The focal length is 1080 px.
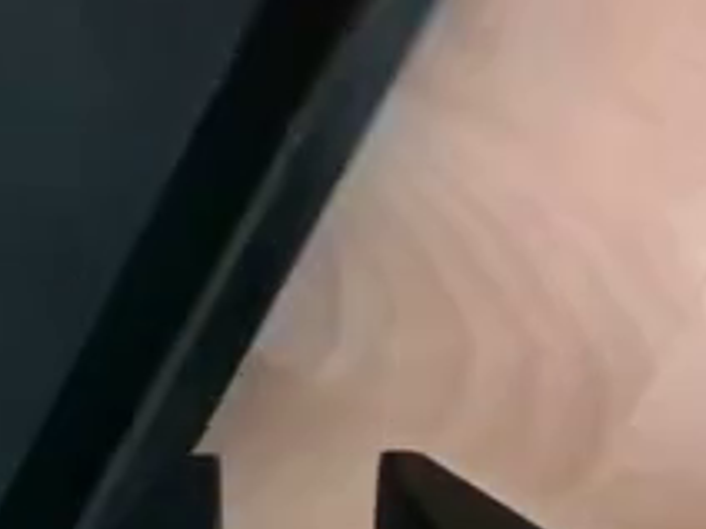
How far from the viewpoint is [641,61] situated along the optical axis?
168mm

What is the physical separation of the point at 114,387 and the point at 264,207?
0.120 feet

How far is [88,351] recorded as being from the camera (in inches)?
6.43

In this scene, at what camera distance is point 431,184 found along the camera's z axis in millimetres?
167

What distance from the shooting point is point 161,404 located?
0.542ft

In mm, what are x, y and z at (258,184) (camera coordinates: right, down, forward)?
(-15, -12, 163)

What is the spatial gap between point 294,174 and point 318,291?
0.060 feet

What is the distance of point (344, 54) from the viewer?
163 mm

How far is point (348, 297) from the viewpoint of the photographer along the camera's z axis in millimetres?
167

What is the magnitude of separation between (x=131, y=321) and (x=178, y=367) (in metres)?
0.01

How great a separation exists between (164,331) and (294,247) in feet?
0.08

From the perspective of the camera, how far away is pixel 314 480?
0.555 feet

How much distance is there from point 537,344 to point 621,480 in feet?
0.08

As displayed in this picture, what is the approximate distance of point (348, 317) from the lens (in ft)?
0.55

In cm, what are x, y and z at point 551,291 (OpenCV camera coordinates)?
(2.9, 0.4, 17.0)

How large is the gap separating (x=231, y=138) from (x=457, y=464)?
2.43 inches

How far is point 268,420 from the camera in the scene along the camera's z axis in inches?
6.60

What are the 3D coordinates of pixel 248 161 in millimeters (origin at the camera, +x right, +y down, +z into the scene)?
(-16, -16, 163)
